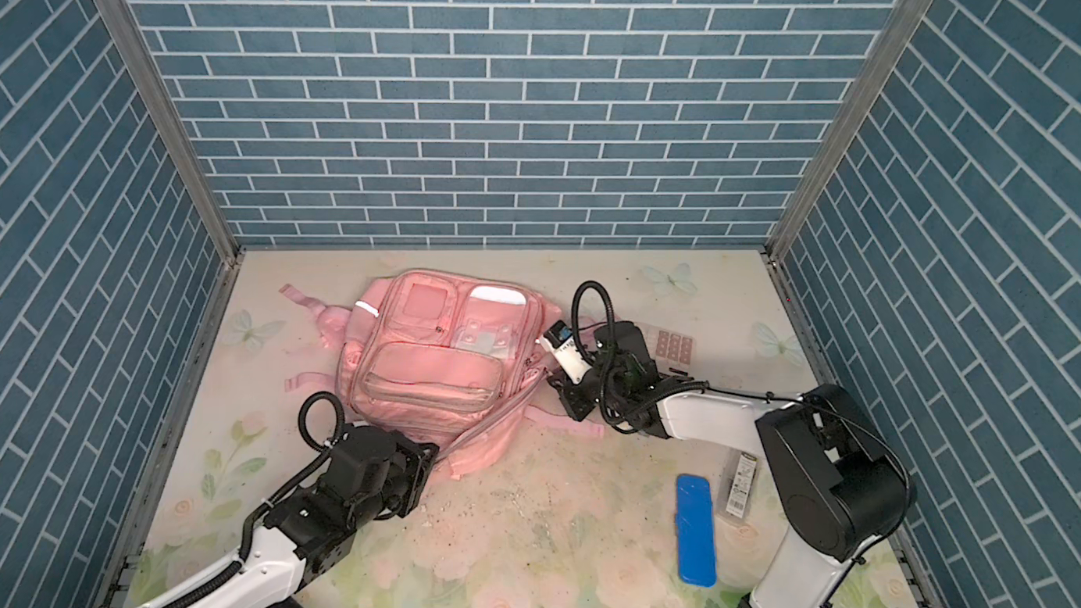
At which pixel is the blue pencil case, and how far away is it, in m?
(695, 537), 0.854 m
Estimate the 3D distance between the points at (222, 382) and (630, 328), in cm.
72.4
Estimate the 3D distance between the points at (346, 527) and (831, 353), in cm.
95.9
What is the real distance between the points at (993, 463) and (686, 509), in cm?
39.4
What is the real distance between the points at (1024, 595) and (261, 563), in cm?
89.8
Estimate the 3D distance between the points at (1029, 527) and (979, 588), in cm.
13.2
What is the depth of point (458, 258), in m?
1.243
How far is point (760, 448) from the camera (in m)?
0.532
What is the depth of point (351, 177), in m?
1.130
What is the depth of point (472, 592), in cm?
80.9
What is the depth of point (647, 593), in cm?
81.3
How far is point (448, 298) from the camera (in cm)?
109.9
